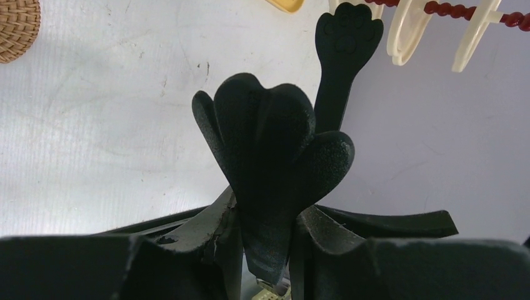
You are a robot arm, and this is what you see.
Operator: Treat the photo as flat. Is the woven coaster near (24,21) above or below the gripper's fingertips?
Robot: The woven coaster near (24,21) appears above the gripper's fingertips in the photo.
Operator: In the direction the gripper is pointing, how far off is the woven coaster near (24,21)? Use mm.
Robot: Still 131 mm.
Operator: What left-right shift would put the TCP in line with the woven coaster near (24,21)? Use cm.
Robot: Maybe 19.1 cm to the left.
